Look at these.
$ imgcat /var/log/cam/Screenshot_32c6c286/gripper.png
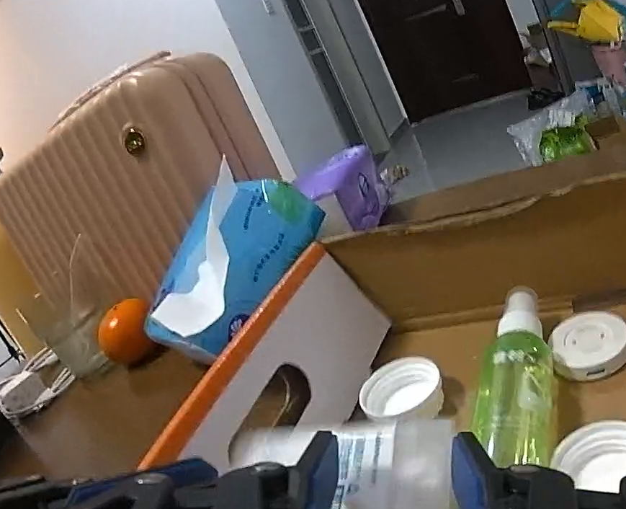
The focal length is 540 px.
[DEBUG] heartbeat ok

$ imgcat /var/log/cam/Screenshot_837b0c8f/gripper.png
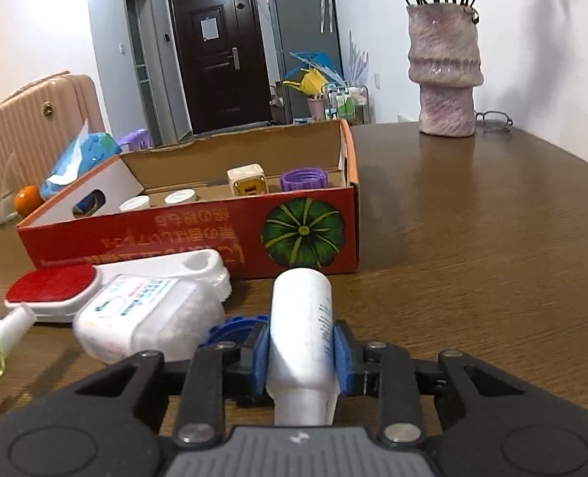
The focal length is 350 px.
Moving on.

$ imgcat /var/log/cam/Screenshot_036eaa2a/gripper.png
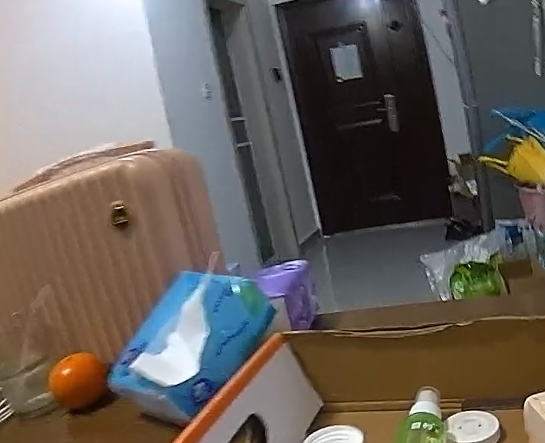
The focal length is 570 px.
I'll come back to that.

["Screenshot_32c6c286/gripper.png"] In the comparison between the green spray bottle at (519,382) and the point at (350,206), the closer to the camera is the green spray bottle at (519,382).
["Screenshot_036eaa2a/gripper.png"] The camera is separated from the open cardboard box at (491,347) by 370 millimetres.
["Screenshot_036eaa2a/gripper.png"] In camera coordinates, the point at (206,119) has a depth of 3352 millimetres.
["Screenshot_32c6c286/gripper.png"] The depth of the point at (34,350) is 657 millimetres.
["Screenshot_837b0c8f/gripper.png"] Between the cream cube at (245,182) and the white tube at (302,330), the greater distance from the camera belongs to the cream cube.
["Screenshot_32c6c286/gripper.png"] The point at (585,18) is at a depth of 2087 millimetres.
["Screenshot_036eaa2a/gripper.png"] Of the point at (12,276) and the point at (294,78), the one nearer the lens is the point at (12,276).
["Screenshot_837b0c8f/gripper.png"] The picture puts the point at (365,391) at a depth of 91 millimetres.
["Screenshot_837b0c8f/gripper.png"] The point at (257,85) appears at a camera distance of 4494 millimetres.
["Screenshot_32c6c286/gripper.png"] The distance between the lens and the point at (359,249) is 306 millimetres.
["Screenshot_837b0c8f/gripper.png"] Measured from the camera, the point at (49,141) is 545 millimetres away.
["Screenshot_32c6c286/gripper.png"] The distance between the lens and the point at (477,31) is 4154 millimetres.
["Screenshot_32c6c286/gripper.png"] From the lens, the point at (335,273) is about 306 millimetres away.
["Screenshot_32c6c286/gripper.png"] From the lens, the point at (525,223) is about 255 millimetres away.
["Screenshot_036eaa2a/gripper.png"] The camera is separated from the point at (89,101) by 2958 millimetres.
